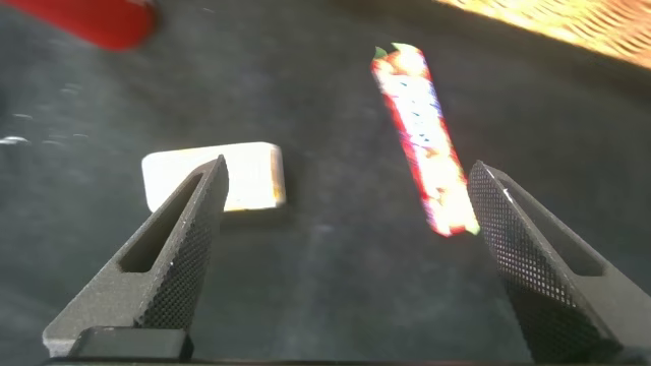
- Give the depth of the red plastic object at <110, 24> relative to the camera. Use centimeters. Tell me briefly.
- 21.2 cm, roughly.
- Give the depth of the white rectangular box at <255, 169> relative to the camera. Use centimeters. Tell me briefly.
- 20.4 cm.
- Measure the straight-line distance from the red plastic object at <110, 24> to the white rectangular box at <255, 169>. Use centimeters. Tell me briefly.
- I get 13.5 cm.
